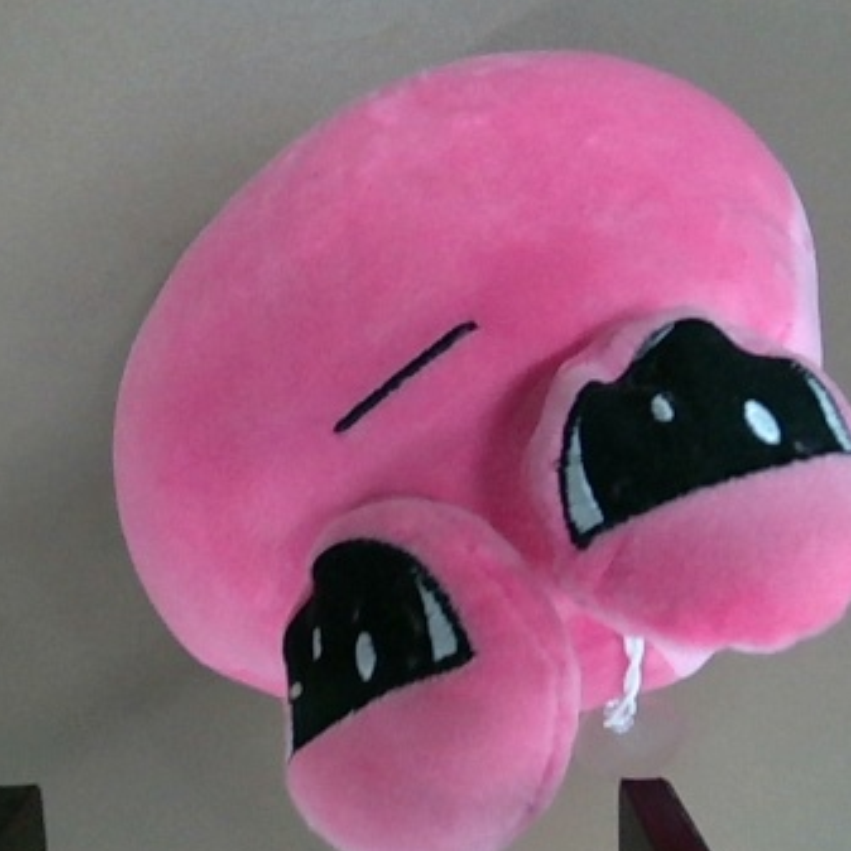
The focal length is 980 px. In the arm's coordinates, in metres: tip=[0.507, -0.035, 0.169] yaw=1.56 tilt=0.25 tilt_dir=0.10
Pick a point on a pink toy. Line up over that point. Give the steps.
Pink toy: pixel (488, 443)
Spot straight below the gripper: (332, 801)
Offset right in the image ≈ 0.028 m
Offset up in the image ≈ 0.051 m
Image right, in the arm's axes = (cos(yaw), sin(yaw)) = (cos(1.56), sin(1.56)) = (0.011, 1.000)
Image up, in the arm's axes = (-sin(yaw), cos(yaw)) = (-1.000, 0.011)
Move = offset right · image right + offset up · image up = 0.028 · (0.011, 1.000) + 0.051 · (-1.000, 0.011) = (-0.051, 0.029) m
Goal = tip + move = (0.507, -0.035) + (-0.051, 0.029) = (0.456, -0.006) m
Distance to move = √((-0.051)² + 0.029²) = 0.059 m
Lined up to begin with (within 0.02 m)? 0.059 ≥ 0.02, so no
